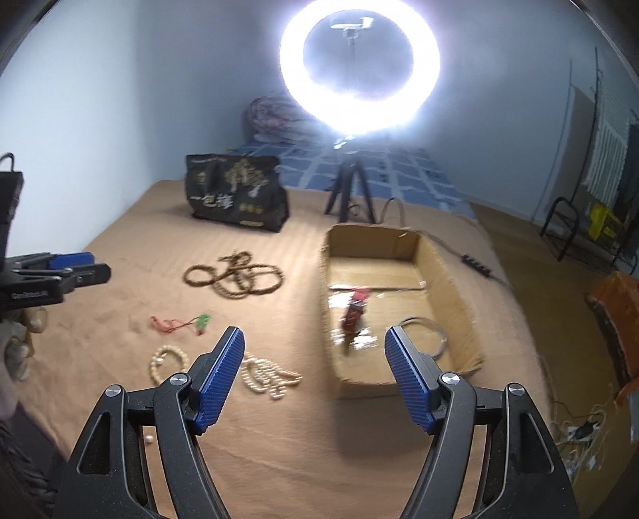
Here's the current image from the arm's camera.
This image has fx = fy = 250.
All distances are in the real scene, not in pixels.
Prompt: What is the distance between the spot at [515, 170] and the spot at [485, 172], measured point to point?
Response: About 28.0 centimetres, straight-line.

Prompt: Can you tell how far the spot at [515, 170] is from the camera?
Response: About 126.8 centimetres.

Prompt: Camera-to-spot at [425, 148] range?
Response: About 141.3 centimetres.

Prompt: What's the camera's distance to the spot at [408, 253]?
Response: The spot at [408, 253] sits about 41.4 centimetres away.

